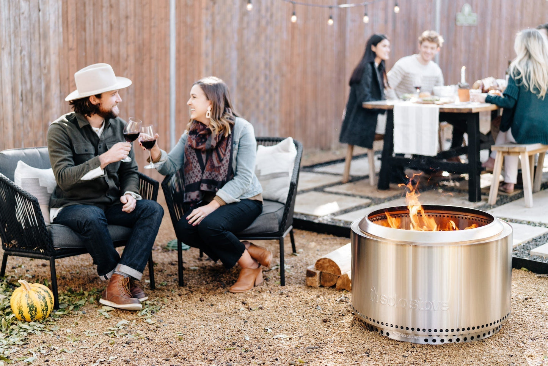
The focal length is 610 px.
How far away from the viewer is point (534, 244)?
3.79 meters

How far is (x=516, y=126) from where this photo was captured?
5.06 m

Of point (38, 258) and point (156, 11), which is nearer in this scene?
point (38, 258)

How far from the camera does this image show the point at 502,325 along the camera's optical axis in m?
2.80

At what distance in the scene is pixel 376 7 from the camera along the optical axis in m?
8.48

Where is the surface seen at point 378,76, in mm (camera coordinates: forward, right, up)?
(5711, 977, 997)

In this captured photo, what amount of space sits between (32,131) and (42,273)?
5.53ft

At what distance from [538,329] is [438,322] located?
56cm

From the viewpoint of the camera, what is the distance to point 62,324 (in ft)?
9.58

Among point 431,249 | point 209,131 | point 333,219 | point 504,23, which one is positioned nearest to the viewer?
point 431,249

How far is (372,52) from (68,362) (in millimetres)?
4076

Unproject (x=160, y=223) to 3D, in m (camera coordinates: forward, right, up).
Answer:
(3.27, -0.61, -0.21)

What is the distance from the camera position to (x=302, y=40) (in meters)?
7.69

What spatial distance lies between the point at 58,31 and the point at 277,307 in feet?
10.5

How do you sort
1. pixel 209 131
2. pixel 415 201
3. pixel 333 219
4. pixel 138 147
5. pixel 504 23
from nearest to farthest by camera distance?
pixel 415 201 < pixel 209 131 < pixel 333 219 < pixel 138 147 < pixel 504 23

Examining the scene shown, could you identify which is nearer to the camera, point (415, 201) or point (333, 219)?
point (415, 201)

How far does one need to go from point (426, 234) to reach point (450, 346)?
52cm

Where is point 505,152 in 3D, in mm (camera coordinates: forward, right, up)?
(4953, 1883, 245)

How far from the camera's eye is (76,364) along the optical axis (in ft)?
8.27

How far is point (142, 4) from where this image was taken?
18.4 ft

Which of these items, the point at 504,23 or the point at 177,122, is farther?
the point at 504,23

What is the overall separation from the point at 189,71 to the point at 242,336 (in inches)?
151

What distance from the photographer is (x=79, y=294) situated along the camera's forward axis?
3316mm
